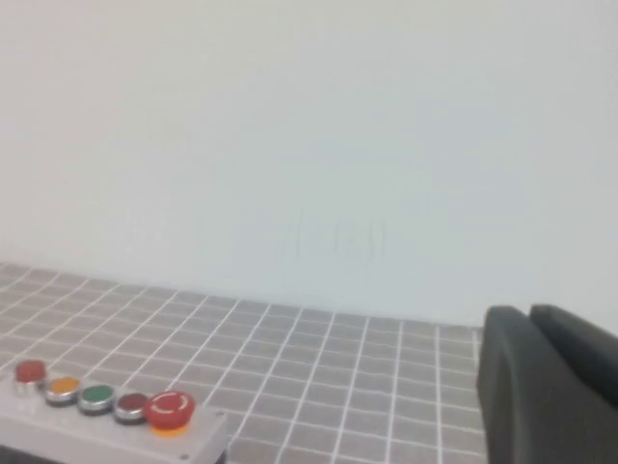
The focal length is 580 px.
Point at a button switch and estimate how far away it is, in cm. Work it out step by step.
Position in the image: (168, 411)
Opposite edges: (144, 414), (191, 414)
Apparent span = 191 − 144 = 47 px
True span ≈ 3.6 cm
Depth = focal length × true span / apparent span = 580 × 3.6 / 47 = 44.4 cm
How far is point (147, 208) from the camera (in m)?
0.850
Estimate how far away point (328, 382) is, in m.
0.651
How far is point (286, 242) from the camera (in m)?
0.811
